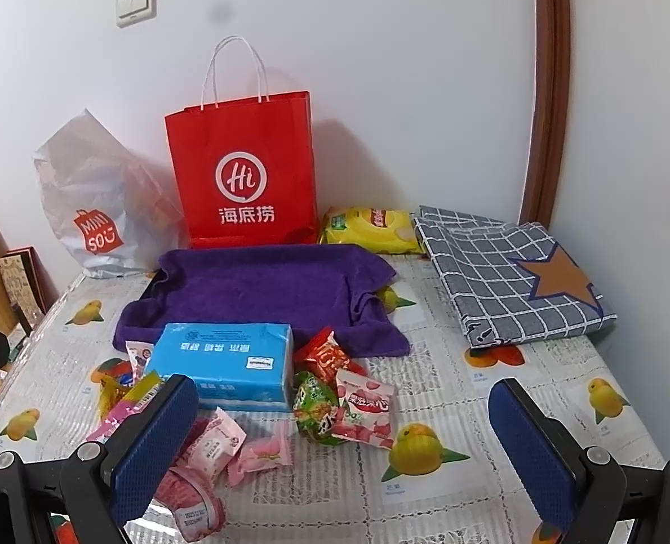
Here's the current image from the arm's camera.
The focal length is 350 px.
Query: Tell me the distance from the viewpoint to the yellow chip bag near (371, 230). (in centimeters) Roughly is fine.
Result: 59 centimeters.
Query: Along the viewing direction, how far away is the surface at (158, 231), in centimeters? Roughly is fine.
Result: 55 centimeters.
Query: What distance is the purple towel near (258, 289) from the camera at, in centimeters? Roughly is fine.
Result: 52 centimeters.
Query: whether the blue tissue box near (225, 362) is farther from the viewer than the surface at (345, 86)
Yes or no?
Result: No.
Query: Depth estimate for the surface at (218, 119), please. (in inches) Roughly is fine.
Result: 18 inches.
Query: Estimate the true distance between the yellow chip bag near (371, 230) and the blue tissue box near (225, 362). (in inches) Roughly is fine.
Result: 14 inches.
